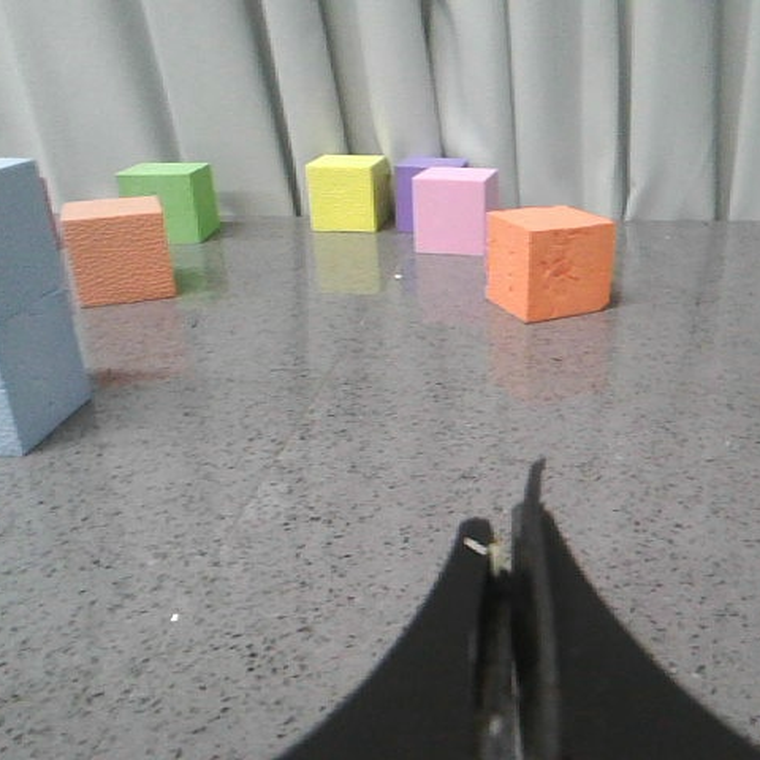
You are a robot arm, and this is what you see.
The block seen at <550, 252>: how wide? (in meters) Answer: 0.082 m
Depth of the block seen at <550, 252> from the viewer? (in meters) Answer: 0.481 m
